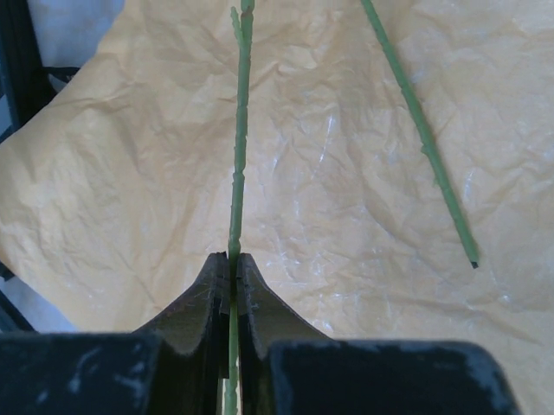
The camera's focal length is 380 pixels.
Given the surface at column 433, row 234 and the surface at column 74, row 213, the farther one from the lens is the surface at column 74, row 213.
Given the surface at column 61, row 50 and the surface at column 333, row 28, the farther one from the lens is the surface at column 61, row 50.
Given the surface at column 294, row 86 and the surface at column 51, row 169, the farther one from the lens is the surface at column 51, row 169.
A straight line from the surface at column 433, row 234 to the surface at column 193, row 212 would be 15.8 centimeters long.
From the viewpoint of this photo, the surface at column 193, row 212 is 27.0 centimeters away.
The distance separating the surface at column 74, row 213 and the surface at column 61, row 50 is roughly 19.1 centimeters.
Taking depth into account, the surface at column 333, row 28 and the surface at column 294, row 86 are 4.1 centimeters apart.
